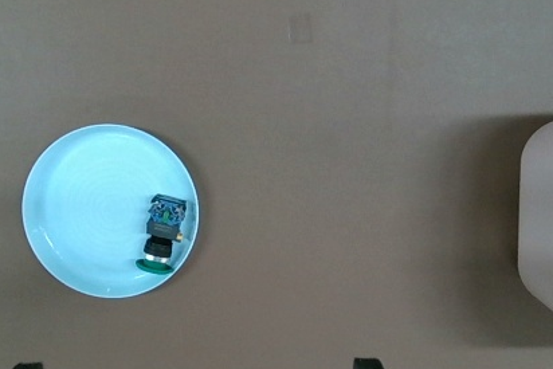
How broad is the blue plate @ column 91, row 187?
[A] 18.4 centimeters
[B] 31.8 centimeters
[A] 18.4 centimeters
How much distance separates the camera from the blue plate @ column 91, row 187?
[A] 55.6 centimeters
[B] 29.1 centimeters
[A] 55.6 centimeters
